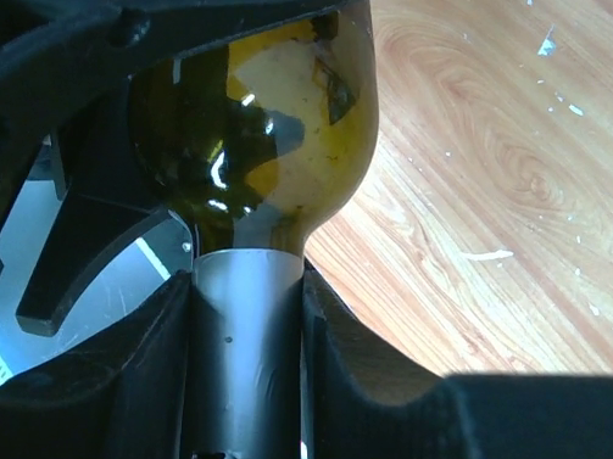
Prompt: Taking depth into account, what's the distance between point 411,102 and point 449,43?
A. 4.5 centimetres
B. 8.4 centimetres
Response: A

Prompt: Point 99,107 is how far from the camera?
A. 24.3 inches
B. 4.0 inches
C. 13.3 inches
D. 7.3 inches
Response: D

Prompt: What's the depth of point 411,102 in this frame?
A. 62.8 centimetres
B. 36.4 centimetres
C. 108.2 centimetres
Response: B

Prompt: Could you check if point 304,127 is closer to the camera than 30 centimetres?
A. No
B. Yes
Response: B

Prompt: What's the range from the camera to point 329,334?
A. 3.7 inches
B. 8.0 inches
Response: A

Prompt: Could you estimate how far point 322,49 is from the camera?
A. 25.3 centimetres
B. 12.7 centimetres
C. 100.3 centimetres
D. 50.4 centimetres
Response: B

